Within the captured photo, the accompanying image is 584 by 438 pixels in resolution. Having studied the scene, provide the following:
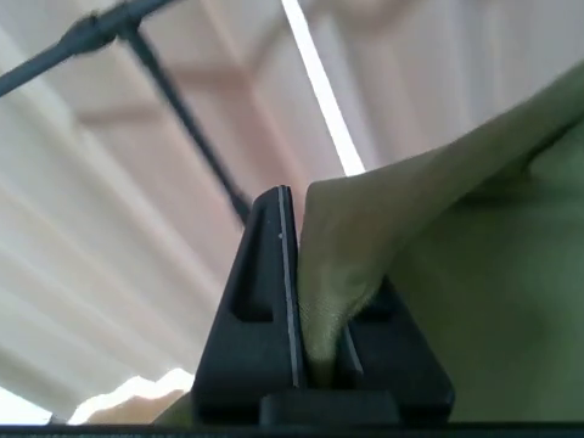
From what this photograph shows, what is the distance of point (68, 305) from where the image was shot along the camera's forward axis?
1007 mm

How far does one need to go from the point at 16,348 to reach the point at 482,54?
4.105 ft

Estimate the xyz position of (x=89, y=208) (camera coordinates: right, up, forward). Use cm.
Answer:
(-43.1, 2.2, 81.0)

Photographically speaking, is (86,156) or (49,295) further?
(49,295)

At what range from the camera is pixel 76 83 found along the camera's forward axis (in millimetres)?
597

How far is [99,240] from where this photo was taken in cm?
86.7

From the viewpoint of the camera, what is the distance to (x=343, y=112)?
0.63m

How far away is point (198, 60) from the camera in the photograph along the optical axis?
0.60 m

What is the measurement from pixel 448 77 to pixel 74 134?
0.63 meters

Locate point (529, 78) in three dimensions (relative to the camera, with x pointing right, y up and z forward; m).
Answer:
(0.384, 0.228, 0.664)

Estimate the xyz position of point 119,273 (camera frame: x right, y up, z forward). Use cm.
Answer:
(-42.8, -13.5, 95.0)

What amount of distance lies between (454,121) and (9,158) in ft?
2.65

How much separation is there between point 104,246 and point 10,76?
51.2 cm

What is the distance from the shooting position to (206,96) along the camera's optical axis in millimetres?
634

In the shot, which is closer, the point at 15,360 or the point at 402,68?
the point at 402,68

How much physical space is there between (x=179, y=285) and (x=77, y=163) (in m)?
0.42

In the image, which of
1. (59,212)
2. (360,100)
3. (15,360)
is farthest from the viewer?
(15,360)

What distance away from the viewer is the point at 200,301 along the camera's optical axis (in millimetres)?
1085

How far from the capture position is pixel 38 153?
71.1 cm

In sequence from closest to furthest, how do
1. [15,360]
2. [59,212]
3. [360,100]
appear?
[360,100] → [59,212] → [15,360]

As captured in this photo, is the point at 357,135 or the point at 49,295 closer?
the point at 357,135

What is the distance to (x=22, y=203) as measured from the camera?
2.558ft

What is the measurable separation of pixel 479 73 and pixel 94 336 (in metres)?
1.14
